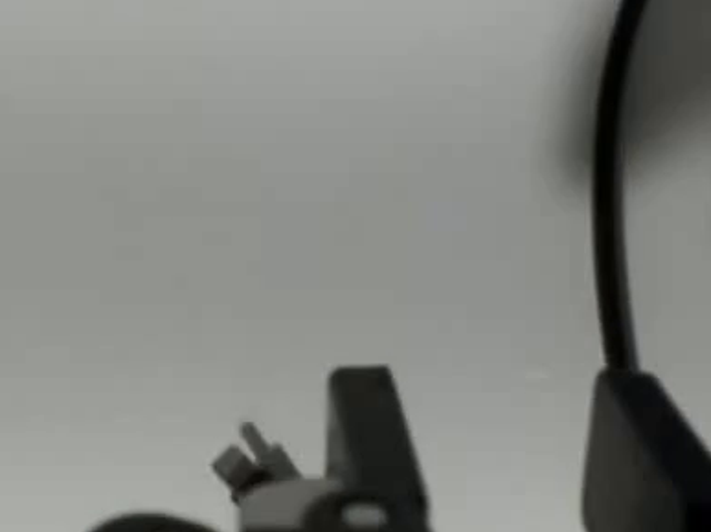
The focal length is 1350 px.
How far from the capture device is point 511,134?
238 mm

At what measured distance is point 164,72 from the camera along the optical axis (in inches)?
10.09

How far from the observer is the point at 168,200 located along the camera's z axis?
0.258m

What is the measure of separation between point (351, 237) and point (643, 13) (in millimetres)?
64

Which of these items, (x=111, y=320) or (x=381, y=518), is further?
(x=111, y=320)

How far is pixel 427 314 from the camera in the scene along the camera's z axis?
245 millimetres

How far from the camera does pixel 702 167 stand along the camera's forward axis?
229 mm

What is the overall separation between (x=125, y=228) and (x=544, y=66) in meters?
0.086

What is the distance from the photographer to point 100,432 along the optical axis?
0.876 feet

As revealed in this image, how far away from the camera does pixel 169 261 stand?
0.259 metres

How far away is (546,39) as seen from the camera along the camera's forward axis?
0.772 feet

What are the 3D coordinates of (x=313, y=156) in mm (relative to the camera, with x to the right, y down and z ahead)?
(-8, -20, 249)

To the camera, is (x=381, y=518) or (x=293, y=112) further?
(x=293, y=112)

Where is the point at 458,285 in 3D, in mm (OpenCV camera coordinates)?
(18, 4, 243)

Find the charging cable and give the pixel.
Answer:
[623,19]

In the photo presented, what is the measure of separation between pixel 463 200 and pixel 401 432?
99 mm

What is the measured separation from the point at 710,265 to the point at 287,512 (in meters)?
0.116
